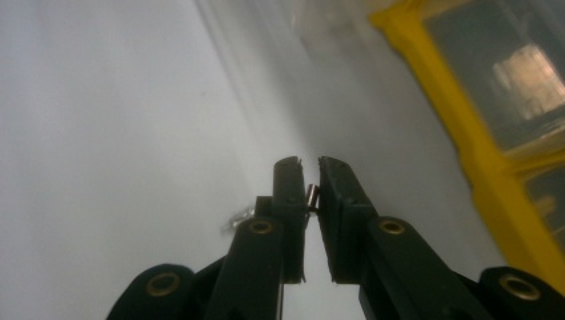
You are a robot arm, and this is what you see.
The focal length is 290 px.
If I'm looking through this camera, how far away is the spot at x=25, y=226 (centimetres)? Round it. Tell me briefly.
Around 16 centimeters.
The spot at x=196, y=187 is how far from the camera (centimetres)? Round it. Tell me briefly.
17 centimeters or so.
Depth to the spot at x=397, y=24, please. Give it in centimetres. Round it. Tell me briefly.
Looks like 19 centimeters.
What is the depth value of the spot at x=305, y=44 (centimetres)? Round it. Tell me briefly.
About 20 centimeters.
How far from the camera would you say the spot at x=20, y=260 is (centimetres)? Round it. Tell me briefly.
Estimated at 16 centimeters.
